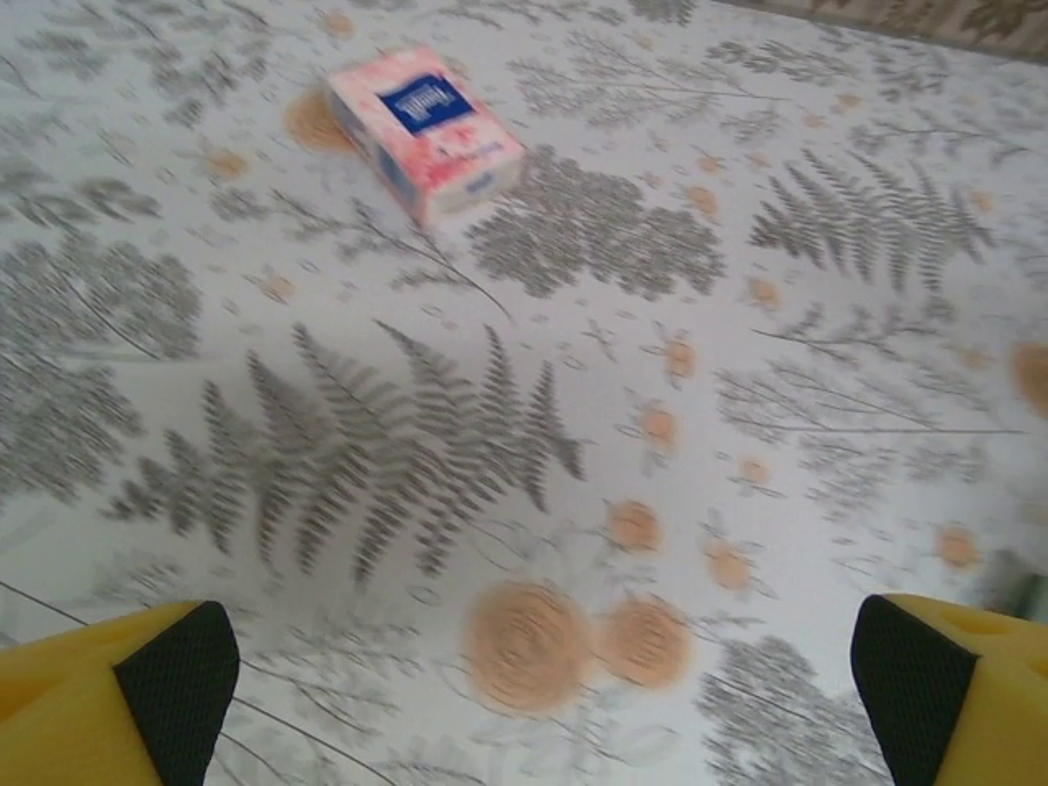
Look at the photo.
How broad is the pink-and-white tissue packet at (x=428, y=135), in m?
0.052 m
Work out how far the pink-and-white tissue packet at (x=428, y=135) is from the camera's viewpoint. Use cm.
26.0 cm
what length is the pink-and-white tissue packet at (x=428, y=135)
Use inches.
3.0 in
